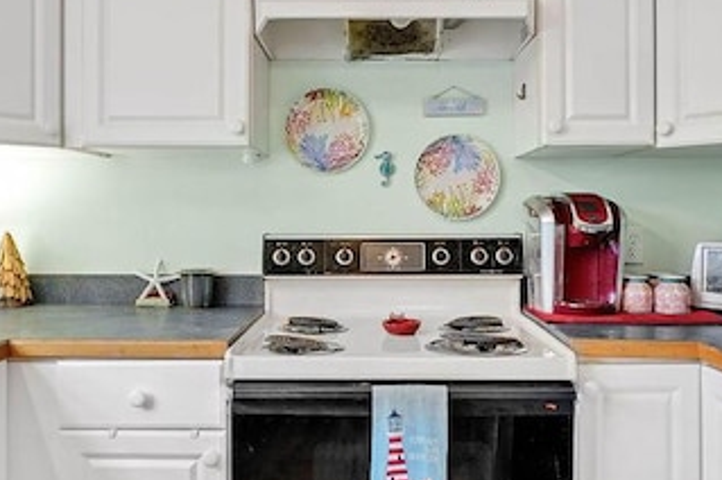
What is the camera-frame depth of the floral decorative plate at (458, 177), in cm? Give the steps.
Edge pixels: (413, 177), (503, 177)
Physical size parallel to the image plane ≈ 28.8 cm
Size in the image = 503 - 413 = 90 px
Focal length ≈ 680 px
Distance from the camera = focal length * physical size / size in the image = 680 * 28.8 / 90 = 217.6 cm
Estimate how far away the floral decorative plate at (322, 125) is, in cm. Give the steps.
Edge pixels: (283, 130), (371, 130)
Physical size parallel to the image plane ≈ 28.0 cm
Size in the image = 371 - 283 = 88 px
Distance from the camera = focal length * physical size / size in the image = 680 * 28.0 / 88 = 216.4 cm
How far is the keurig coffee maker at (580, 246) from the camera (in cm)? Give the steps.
Edge pixels: (574, 192), (574, 313)
Physical size parallel to the image plane ≈ 33.3 cm
Size in the image = 313 - 192 = 121 px
Distance from the camera = focal length * physical size / size in the image = 680 * 33.3 / 121 = 187.1 cm
